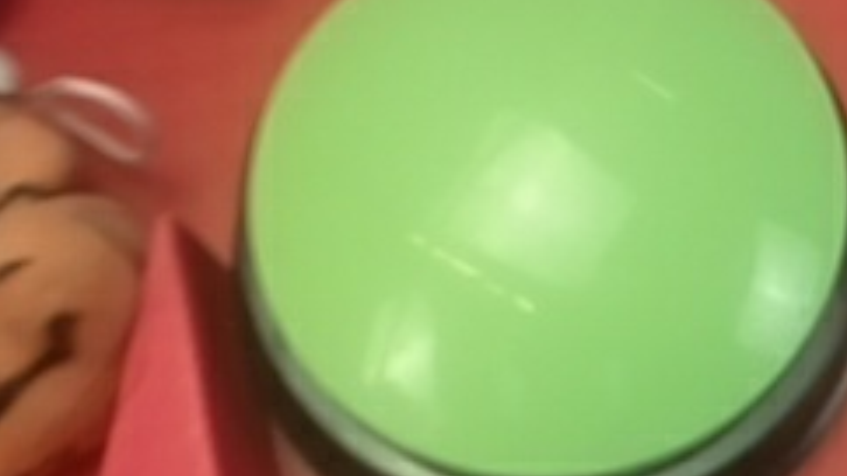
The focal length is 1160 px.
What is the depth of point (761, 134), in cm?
13.2
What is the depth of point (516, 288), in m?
0.129
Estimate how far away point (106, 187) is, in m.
0.170
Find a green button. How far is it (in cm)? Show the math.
Pixel: (554, 183)
Endpoints: (285, 70), (811, 333)
Apparent span = √((811 − 285)² + (333 − 70)²) = 588 px
Physical span ≈ 6.9 cm
Depth = focal length × physical span ÷ apparent span = 1160 × 6.9 ÷ 588 = 13.6 cm
